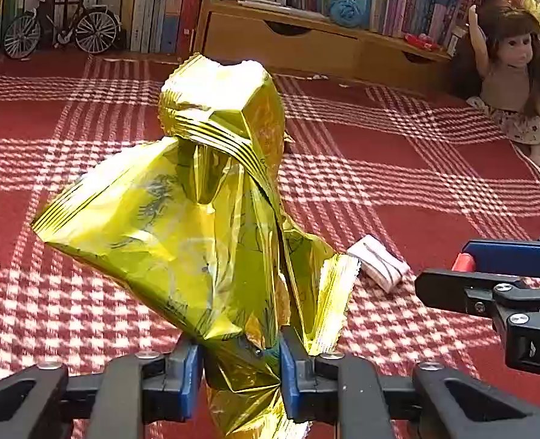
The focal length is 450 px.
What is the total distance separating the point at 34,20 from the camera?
0.516 metres

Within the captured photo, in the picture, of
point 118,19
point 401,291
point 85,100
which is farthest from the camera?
point 118,19

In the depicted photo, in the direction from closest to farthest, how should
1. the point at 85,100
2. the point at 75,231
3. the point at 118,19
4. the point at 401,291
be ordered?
the point at 75,231, the point at 401,291, the point at 85,100, the point at 118,19

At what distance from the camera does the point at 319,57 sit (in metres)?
0.670

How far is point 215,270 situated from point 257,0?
2.022 feet

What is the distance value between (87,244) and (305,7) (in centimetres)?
69.8

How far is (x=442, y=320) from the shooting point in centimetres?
31.0

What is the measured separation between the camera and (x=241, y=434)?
0.133m

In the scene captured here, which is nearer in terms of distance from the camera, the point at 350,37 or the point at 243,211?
the point at 243,211

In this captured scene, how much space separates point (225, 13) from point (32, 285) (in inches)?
19.55

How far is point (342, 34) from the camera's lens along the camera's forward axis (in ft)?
2.167

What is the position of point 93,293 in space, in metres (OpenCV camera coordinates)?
(-0.105, 0.044, 0.253)

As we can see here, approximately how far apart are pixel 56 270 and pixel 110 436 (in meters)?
0.220

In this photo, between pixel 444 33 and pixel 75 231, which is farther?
pixel 444 33

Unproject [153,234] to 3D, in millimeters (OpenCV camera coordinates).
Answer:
(-29, 4, 109)

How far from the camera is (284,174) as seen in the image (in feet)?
1.356

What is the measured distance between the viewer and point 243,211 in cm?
11.9

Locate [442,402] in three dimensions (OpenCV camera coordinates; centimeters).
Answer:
(3.4, 3.5, 7.9)

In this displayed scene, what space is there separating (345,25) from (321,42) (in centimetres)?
5.1

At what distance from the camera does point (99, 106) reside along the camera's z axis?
1.442ft

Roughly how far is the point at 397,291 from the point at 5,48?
1.845 ft

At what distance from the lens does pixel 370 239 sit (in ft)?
1.131

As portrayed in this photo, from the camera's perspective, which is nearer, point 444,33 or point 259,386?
point 259,386
